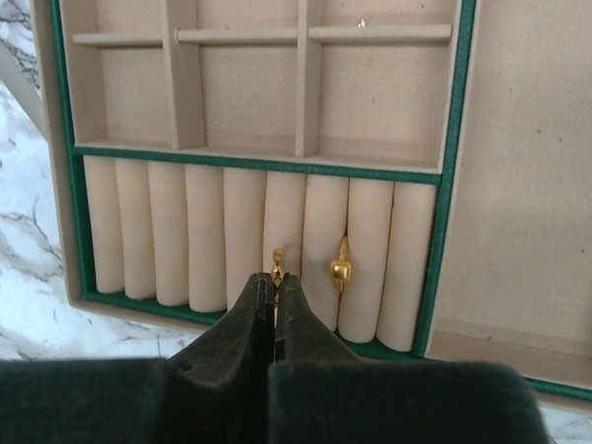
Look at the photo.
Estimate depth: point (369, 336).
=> 0.159 metres
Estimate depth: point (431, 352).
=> 0.154 metres
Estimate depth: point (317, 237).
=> 0.155 metres
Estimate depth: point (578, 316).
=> 0.149 metres
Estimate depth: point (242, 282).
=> 0.170 metres
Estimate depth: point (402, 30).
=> 0.129 metres
